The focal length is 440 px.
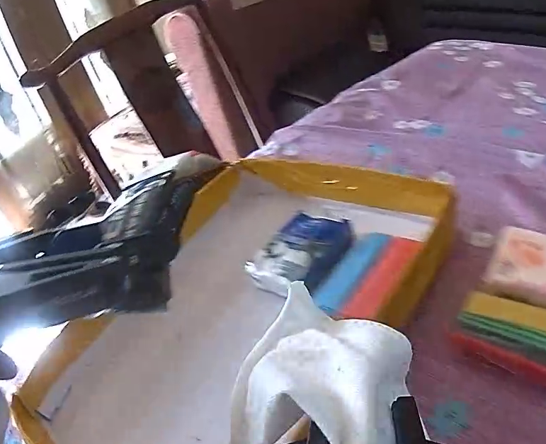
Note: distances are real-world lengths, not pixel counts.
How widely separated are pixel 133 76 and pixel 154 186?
0.700 meters

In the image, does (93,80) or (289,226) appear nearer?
(289,226)

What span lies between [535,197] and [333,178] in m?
0.175

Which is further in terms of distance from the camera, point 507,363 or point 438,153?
point 438,153

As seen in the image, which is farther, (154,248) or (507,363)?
(154,248)

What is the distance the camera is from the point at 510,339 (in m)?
0.209

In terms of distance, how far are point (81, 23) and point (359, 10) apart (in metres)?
2.255

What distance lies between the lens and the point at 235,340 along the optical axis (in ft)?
0.999

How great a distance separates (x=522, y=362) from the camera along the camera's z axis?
19.8cm

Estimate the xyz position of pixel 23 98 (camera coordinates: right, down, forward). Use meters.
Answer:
(-1.822, -0.941, 2.691)

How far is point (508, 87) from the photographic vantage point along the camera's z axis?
503 mm

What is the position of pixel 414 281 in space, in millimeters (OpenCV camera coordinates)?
(88, 37, 261)

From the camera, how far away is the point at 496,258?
0.837 ft

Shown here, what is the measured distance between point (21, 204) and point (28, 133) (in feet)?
1.650

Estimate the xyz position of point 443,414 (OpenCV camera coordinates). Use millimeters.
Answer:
(92, 105, 208)

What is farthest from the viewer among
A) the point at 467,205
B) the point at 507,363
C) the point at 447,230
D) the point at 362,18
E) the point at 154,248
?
the point at 362,18

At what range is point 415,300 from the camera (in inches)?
10.52

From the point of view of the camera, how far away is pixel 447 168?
1.234ft

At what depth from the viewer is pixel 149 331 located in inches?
13.64

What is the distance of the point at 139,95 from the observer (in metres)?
0.874

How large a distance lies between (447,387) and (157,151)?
0.816 meters

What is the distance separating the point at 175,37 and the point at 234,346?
1357 millimetres

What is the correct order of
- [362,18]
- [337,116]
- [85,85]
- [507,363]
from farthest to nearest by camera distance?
[85,85] > [362,18] > [337,116] > [507,363]
